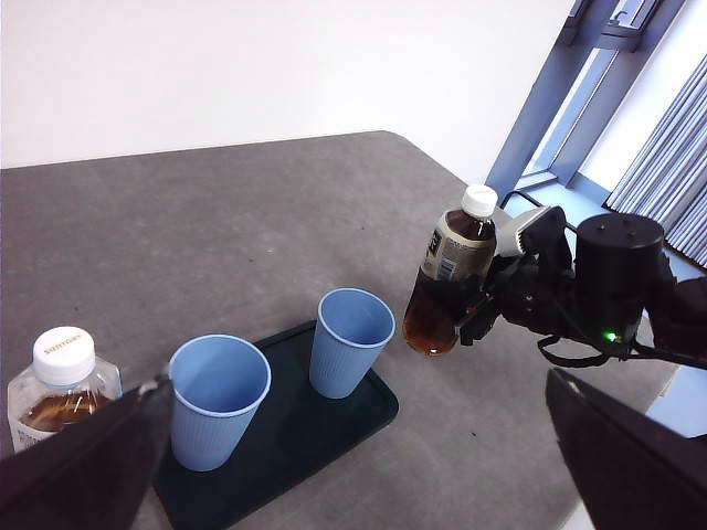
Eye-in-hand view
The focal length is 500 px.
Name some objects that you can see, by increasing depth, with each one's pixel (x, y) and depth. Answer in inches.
1. blue plastic cup: [220, 382]; 18.4 in
2. black tray: [296, 432]; 20.7 in
3. blue plastic cup: [354, 326]; 22.4 in

